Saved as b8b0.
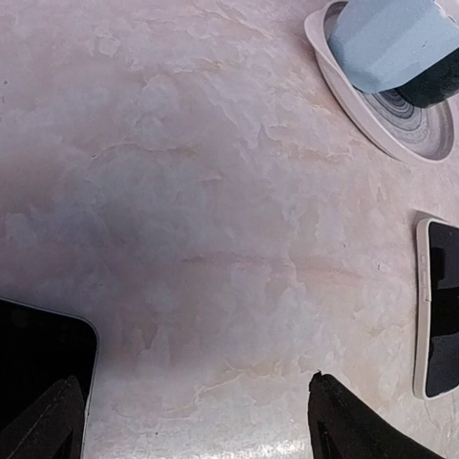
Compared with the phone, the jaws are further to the right in the image.
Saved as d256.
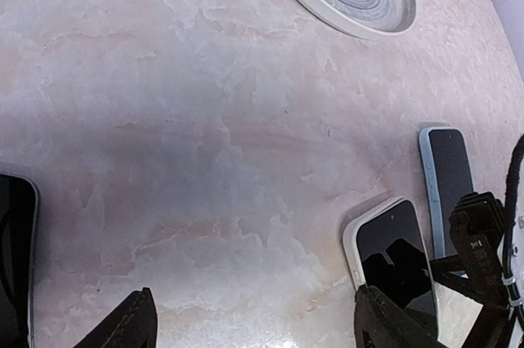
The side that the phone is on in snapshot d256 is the right.
